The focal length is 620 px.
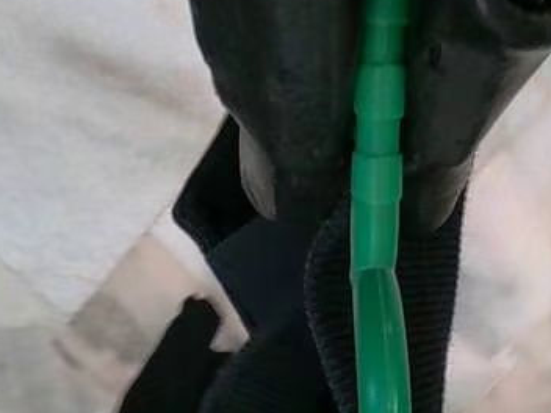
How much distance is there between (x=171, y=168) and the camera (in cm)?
85.4

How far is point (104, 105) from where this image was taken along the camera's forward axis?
82.9 cm

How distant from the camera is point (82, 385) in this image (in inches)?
41.30

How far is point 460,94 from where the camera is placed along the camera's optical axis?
6.2 cm

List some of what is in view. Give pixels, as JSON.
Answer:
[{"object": "green hanger", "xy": [379, 391]}]

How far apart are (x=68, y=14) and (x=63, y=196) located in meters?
0.244

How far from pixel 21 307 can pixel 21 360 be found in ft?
0.364

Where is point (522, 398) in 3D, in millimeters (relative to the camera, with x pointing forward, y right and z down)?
(977, 412, 319)

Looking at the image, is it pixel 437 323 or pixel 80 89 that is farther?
pixel 80 89

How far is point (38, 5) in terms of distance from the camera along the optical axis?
0.782 meters

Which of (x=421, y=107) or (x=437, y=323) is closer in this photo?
(x=421, y=107)

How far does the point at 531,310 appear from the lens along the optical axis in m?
0.897

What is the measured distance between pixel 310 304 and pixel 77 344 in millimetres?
1003

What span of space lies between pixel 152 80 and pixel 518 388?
734 mm

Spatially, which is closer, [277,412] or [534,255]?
[277,412]

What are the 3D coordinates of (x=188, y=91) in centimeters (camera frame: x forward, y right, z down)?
(80.7, -10.6, -14.3)

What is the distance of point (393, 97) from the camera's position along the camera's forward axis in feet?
0.206

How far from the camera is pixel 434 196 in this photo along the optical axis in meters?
0.076
